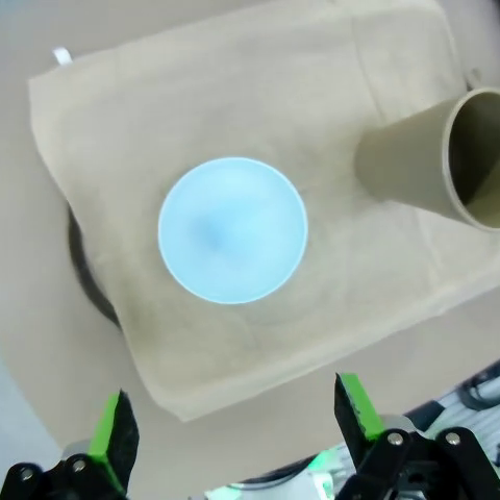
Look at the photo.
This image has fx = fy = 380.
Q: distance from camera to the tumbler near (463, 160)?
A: About 10.5in
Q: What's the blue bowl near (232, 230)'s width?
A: About 4.6in
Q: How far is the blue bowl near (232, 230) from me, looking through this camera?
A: About 12.2in
